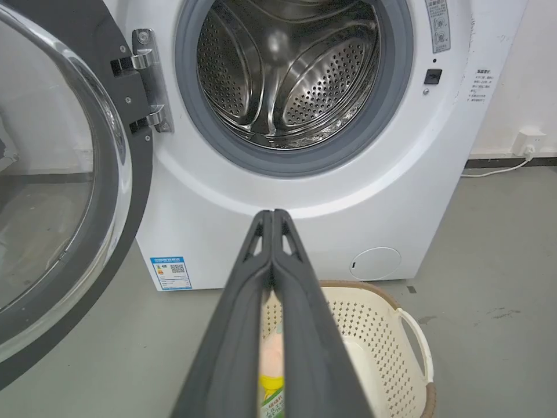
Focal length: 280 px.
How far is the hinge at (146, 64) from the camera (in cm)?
37.2
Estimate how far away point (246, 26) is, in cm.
67.1
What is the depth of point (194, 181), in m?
0.489
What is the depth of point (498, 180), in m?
1.058
